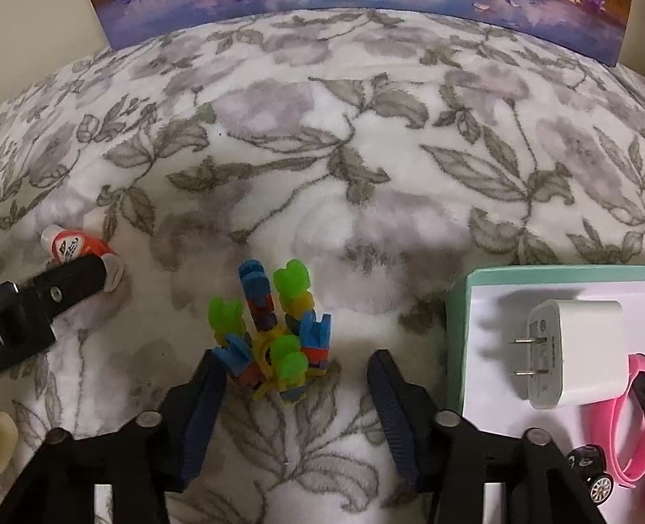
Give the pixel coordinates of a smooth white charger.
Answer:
(577,352)

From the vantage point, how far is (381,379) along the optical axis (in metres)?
0.095

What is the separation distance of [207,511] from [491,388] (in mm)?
129

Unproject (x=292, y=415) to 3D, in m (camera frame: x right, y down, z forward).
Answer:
(-0.011, 0.060, 0.117)

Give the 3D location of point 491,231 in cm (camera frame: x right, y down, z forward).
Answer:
(7.8, -1.4, 13.5)

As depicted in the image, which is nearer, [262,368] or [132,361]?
[262,368]

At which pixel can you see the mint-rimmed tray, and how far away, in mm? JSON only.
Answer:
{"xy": [468, 291], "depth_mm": 99}

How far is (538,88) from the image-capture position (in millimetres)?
179

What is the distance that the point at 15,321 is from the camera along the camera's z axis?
5.8 cm

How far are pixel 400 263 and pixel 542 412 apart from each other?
0.306 ft

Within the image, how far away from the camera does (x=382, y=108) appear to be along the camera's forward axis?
171mm

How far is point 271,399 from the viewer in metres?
0.120

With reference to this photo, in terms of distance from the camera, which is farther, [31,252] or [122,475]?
[31,252]

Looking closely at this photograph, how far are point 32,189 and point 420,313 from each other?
302mm

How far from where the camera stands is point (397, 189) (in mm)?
151

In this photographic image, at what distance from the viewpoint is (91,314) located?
14.0 centimetres

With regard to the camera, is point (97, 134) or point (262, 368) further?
point (97, 134)

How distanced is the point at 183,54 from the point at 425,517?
0.357 metres

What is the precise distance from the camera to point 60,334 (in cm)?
13.6
